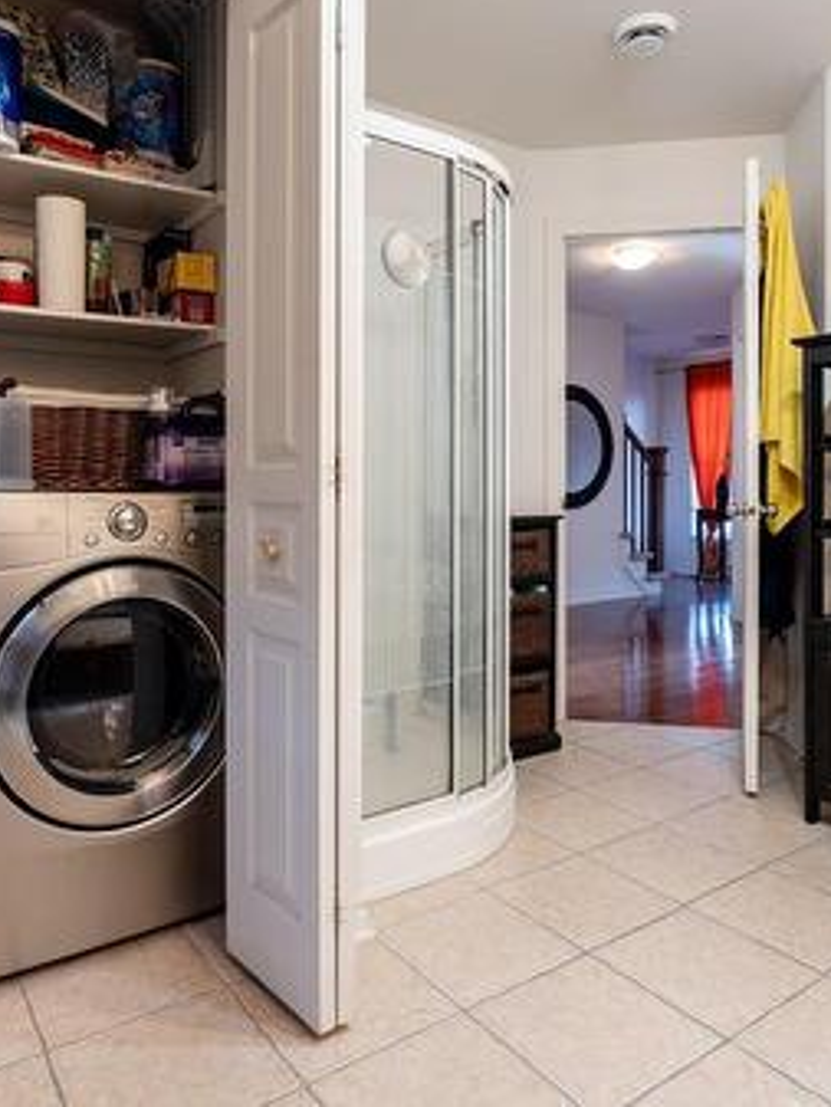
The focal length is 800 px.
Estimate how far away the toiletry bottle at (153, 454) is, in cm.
187.3
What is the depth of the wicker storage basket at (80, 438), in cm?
180.0
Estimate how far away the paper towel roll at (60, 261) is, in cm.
191.3
